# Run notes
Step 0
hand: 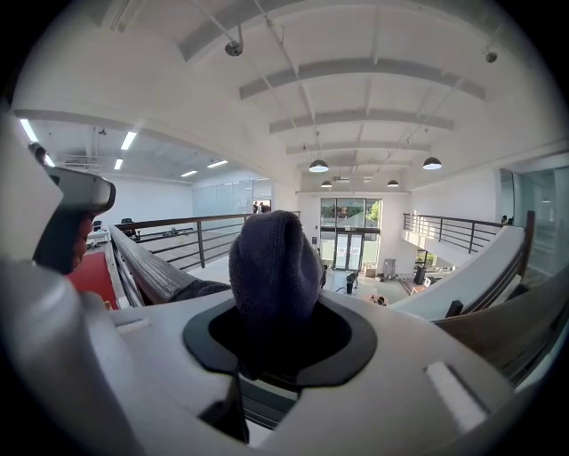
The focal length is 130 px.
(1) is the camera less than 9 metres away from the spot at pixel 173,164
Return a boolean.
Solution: True
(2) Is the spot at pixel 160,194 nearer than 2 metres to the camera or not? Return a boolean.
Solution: False
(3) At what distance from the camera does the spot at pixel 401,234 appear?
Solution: Roughly 4.40 metres
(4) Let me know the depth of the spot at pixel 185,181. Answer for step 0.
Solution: Roughly 4.74 metres
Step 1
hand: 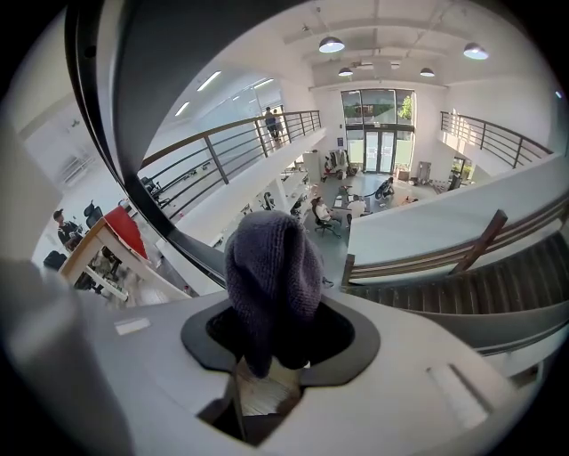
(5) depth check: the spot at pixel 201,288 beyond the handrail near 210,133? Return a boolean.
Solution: False
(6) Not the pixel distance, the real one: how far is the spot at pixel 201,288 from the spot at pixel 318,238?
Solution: Roughly 2.80 metres
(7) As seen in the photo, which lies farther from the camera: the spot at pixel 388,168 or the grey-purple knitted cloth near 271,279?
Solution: The spot at pixel 388,168
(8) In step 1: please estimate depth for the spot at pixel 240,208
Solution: Roughly 1.68 metres
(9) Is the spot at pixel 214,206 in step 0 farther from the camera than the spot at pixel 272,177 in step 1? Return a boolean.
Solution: True
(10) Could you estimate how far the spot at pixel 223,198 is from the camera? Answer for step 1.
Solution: Roughly 1.50 metres
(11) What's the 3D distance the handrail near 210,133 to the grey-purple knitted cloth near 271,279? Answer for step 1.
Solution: Roughly 1.80 metres
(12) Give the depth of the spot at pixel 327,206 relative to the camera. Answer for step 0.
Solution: Roughly 5.56 metres
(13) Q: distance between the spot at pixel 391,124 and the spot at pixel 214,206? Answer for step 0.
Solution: Roughly 5.74 metres
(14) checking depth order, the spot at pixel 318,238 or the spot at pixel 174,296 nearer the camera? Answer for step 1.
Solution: The spot at pixel 174,296
